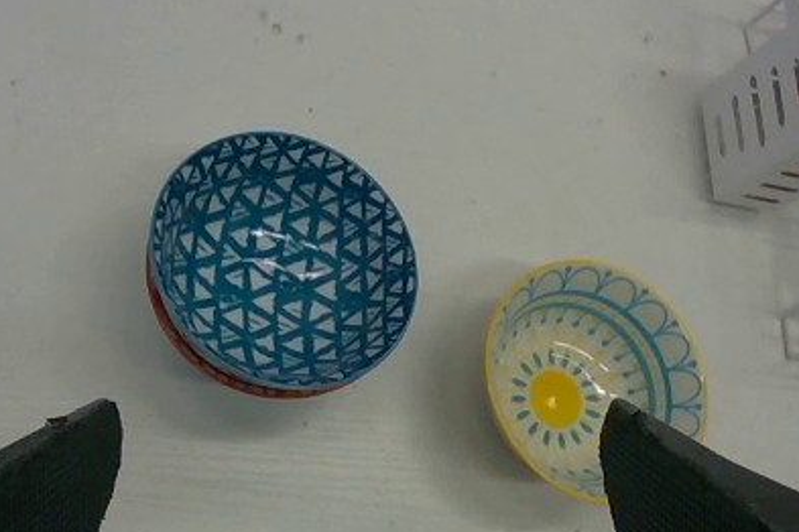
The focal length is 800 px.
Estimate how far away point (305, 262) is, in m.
0.385
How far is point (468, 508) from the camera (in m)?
0.399
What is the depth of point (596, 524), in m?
0.419
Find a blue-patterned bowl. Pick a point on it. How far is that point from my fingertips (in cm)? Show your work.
Where the fingertips would meet: at (351, 454), depth ~ 14.8 cm
Blue-patterned bowl: at (285, 267), depth ~ 38.3 cm
Forward = object depth - fingertip depth = 38.3 - 14.8 = 23.5 cm
Right of the fingertips ~ -4.5 cm
Down from the fingertips ~ -5.1 cm
Total distance = sqrt(forward**2 + right**2 + down**2) = sqrt(23.5**2 + (-4.5)**2 + (-5.1)**2) = 24.5 cm
